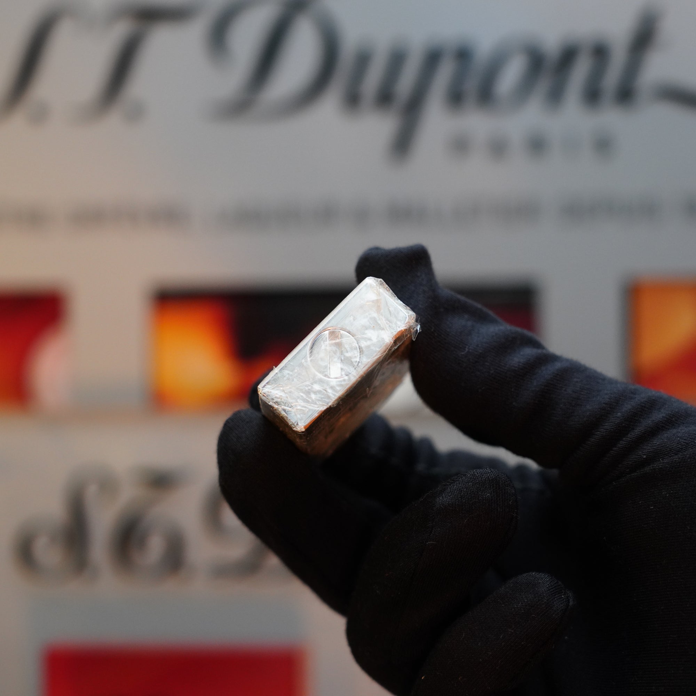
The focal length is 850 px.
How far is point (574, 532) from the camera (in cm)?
20.3
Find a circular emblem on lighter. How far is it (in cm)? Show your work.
Pixel: (334, 353)
Opposite edges: (313, 339), (356, 368)
Span in the image = sqrt((356 - 313)^2 + (368 - 339)^2) = 52 px
Physical span: about 1.0 cm
Depth = focal length * physical span / span in the image = 850 * 1.0 / 52 = 16.3 cm
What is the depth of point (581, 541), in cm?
20.0
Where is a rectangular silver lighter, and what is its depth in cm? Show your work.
Pixel: (341, 369)
Opposite edges: (287, 435), (400, 300)
Span in the image = sqrt((400 - 287)^2 + (435 - 300)^2) = 176 px
Physical span: about 3.4 cm
Depth = focal length * physical span / span in the image = 850 * 3.4 / 176 = 16.4 cm
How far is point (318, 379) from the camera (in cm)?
16.3
